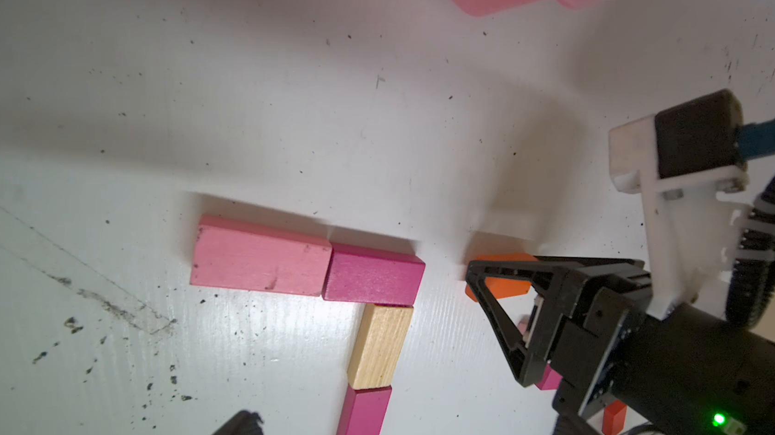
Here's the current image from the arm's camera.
Q1. From this photo, how wide is the plain wood block @ 384,324?
1: 1.7 centimetres 2: 3.2 centimetres
A1. 2: 3.2 centimetres

Q2. Give me the width of the pink block @ 246,257, please.
1: 4.8 centimetres 2: 7.5 centimetres 3: 11.9 centimetres 4: 3.0 centimetres
A2. 4: 3.0 centimetres

Q3. What would a ruler say the plain wood block @ 384,324 is, lengthwise?
1: 27.8 centimetres 2: 5.9 centimetres 3: 12.8 centimetres
A3. 2: 5.9 centimetres

Q4. I'm trying to figure out if the plain wood block @ 384,324 or the pink block @ 246,257 is closer to the camera. Which?
1: the plain wood block 2: the pink block
A4. 2: the pink block

Q5. Looking at this photo, what's the depth of the orange block @ 498,283?
1: 23.2 centimetres 2: 36.1 centimetres
A5. 1: 23.2 centimetres

